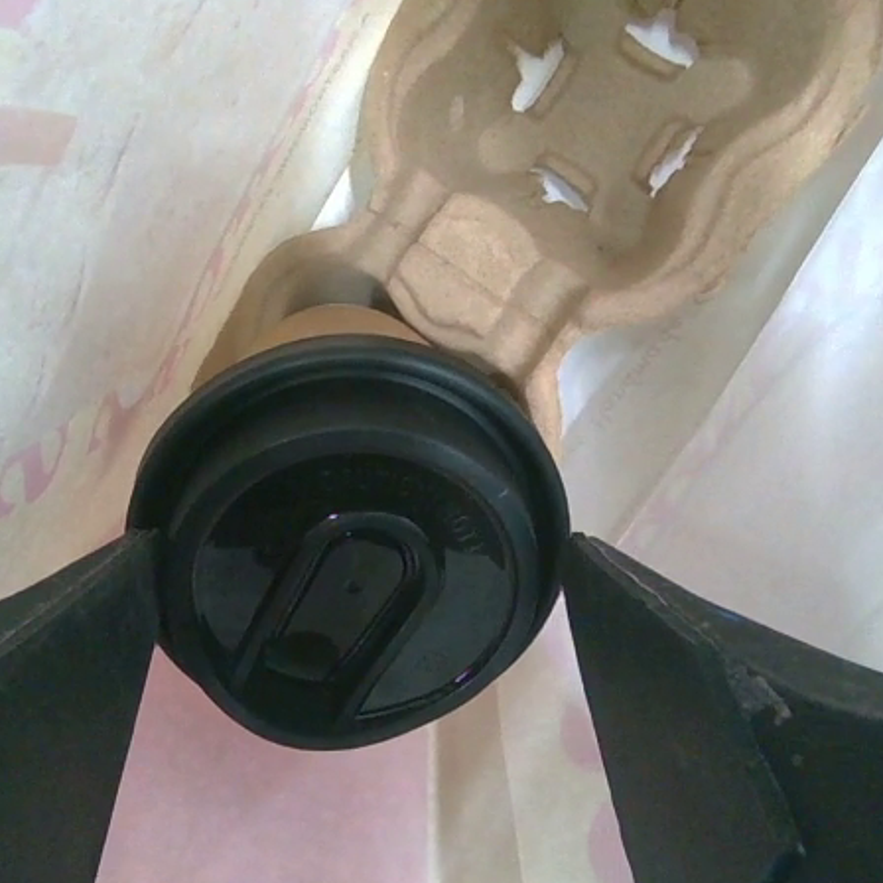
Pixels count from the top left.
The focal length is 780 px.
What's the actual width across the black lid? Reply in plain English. About 77 mm.
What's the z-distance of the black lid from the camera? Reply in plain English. Estimated at 135 mm.
